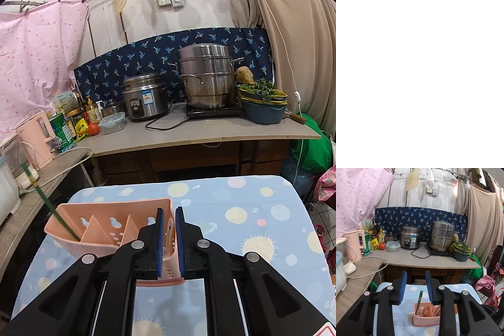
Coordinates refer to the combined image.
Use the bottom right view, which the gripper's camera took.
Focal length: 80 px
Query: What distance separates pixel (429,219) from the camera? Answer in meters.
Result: 1.061 meters.
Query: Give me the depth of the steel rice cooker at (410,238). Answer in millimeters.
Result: 864 millimeters.
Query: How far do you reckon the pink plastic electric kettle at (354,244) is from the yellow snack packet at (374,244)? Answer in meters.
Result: 0.388 meters.
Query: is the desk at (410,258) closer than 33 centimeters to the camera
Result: No.
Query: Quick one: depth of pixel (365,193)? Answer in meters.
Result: 0.575 meters.
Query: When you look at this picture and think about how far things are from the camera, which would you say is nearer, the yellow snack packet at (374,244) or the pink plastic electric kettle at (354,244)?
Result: The pink plastic electric kettle.
